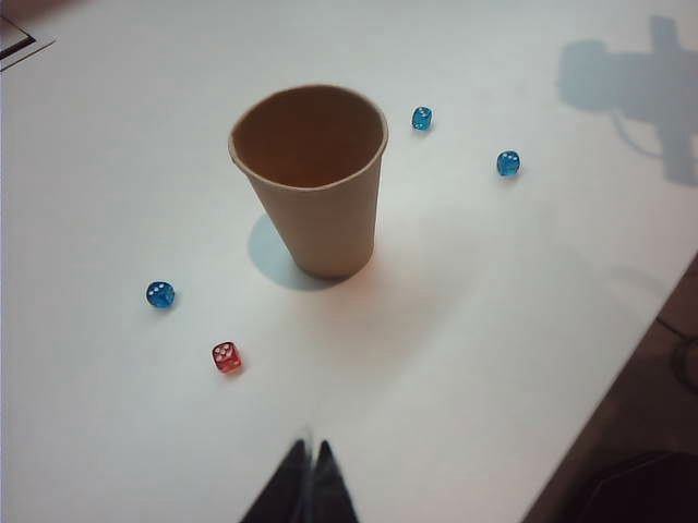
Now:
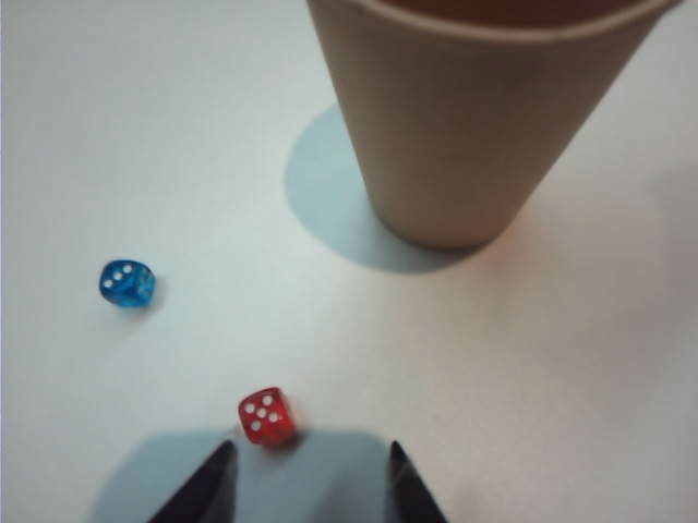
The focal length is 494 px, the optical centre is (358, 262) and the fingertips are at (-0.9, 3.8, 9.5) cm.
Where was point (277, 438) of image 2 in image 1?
[230, 365]
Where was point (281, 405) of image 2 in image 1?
[232, 350]
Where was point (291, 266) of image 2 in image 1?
[249, 288]
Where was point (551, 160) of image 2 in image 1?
[371, 224]
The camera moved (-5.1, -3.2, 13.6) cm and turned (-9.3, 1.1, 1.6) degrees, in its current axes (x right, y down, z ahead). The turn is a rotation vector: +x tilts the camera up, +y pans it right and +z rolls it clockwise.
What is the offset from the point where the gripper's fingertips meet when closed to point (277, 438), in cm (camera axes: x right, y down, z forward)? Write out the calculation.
Match in image 1: (230, 365)
Lens distortion: small
Without the rotation = (230, 365) rotated by (9.3, -1.1, -1.6) degrees = (224, 287)
Disparity in y = 287 - 438 = -151 px
Pixels from centre = 287 - 262 = 25 px
Depth = (focal length × move down - pixels from centre × move ahead) / disparity = (494 × (-3.2) - 25 × 13.6) / (-151) = (-1580.8 - 340) / (-151) = -1920.8 / (-151) = 12.7 cm
Right of the camera = (x - centre x) × depth / focal length = (277 - 358) × 12.7 / 494 = -2.1 cm
Down from the camera = (y - centre y) × depth / focal length = (438 - 262) × 12.7 / 494 = 4.5 cm
Offset = (right, down, depth) - fingertips = (-2.1, 4.5, 12.7) - (-0.9, 3.8, 9.5) = (-1.2, 0.7, 3.2) cm
Between the fingers? no
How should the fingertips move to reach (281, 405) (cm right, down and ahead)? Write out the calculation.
Match in image 1: (232, 350)
Lens distortion: small
Without the rotation = (232, 350) rotated by (9.3, -1.1, -1.6) degrees = (225, 273)
Disparity in y = 273 - 405 = -132 px
Pixels from centre = 273 - 262 = 11 px
Depth = (focal length × move down - pixels from centre × move ahead) / disparity = (494 × (-3.2) - 11 × 13.6) / (-132) = (-1580.8 - 149.6) / (-132) = -1730.4 / (-132) = 13.1 cm
Right of the camera = (x - centre x) × depth / focal length = (281 - 358) × 13.1 / 494 = -2.0 cm
Down from the camera = (y - centre y) × depth / focal length = (405 - 262) × 13.1 / 494 = 3.8 cm
Offset = (right, down, depth) - fingertips = (-2.0, 3.8, 13.1) - (-0.9, 3.8, 9.5) = (-1.1, 0.0, 3.6) cm
Between the fingers? no
